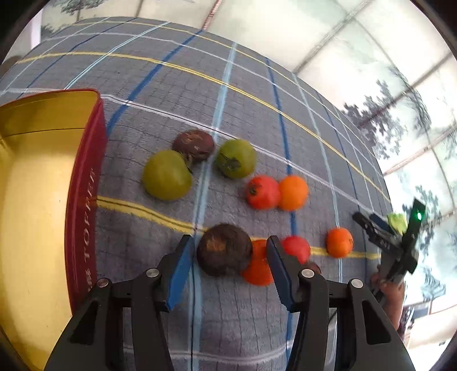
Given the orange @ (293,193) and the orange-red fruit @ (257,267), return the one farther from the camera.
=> The orange.
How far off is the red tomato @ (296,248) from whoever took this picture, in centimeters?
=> 14.1 cm.
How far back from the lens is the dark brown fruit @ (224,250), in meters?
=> 0.106 m.
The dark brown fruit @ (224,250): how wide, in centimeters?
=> 3.7 cm.
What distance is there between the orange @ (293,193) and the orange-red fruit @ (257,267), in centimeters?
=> 8.3 cm.
